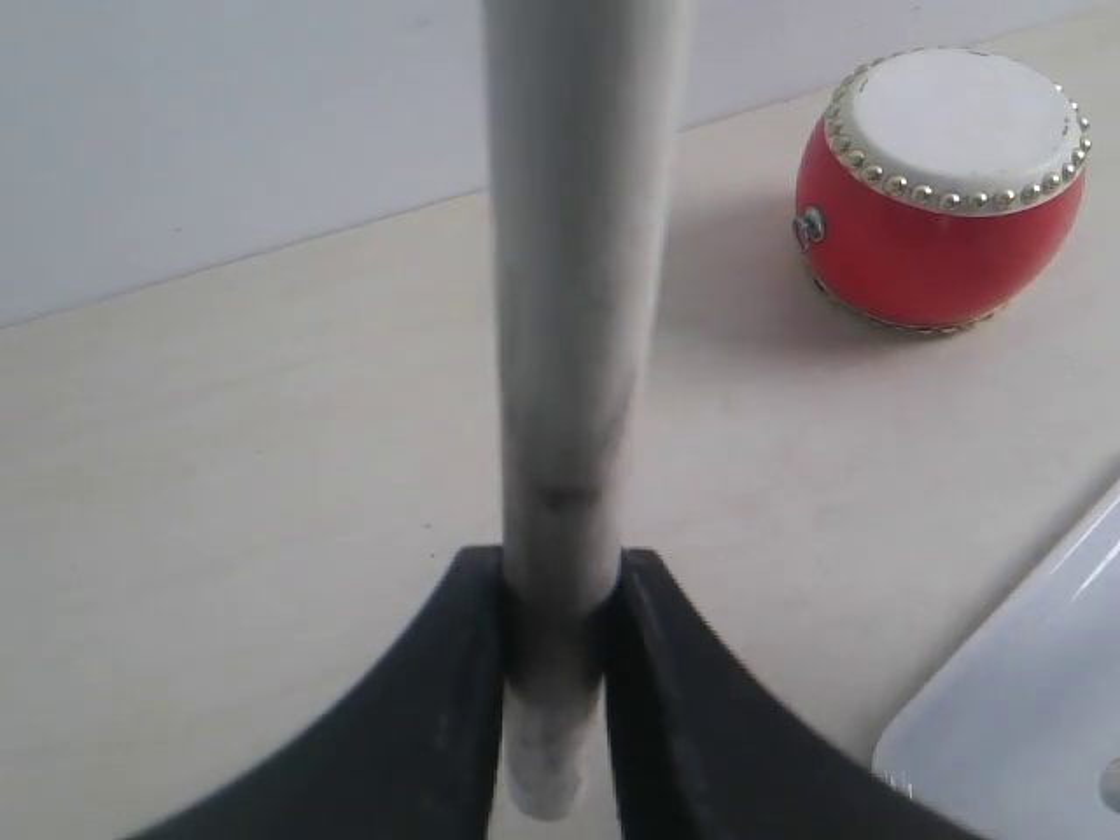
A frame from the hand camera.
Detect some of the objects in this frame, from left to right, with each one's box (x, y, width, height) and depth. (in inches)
1. red drum: [794, 49, 296, 283]; 15.9 in
2. white plastic tray: [873, 483, 247, 357]; 14.1 in

